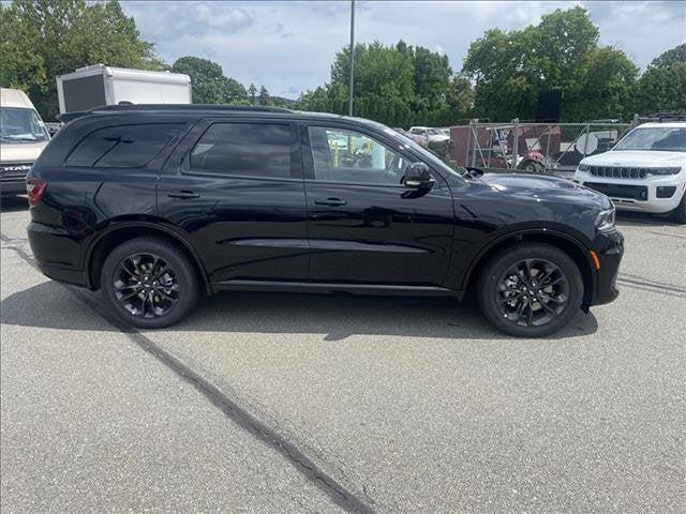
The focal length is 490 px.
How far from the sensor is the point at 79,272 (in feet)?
14.3

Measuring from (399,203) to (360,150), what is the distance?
58 centimetres

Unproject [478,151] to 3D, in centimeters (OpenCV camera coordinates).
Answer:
(422, -329, 1538)

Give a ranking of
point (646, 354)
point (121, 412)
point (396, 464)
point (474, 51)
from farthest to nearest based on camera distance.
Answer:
point (474, 51), point (646, 354), point (121, 412), point (396, 464)

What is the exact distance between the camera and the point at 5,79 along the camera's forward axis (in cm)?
3156

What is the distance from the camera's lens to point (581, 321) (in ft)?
14.5

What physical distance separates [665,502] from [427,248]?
226cm

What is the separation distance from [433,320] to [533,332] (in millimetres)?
842

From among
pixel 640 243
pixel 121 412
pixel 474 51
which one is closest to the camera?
pixel 121 412

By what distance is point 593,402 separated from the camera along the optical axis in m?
3.14

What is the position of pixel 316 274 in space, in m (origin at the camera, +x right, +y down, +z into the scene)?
(-0.22, 0.15, 4.18)

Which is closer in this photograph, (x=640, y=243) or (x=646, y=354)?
(x=646, y=354)

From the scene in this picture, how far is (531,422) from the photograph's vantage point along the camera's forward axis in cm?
293

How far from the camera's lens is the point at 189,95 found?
1580 cm

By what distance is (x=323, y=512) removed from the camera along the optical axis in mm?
2244

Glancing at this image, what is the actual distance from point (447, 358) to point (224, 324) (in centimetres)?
197

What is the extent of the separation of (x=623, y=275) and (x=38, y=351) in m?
6.09

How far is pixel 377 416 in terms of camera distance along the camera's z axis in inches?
118

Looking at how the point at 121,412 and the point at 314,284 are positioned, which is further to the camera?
the point at 314,284

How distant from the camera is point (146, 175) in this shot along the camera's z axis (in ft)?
13.7

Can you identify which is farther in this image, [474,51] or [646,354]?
[474,51]

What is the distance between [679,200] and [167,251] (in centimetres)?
863

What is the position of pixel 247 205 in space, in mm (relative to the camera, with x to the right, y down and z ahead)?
(-791, -428, 4066)
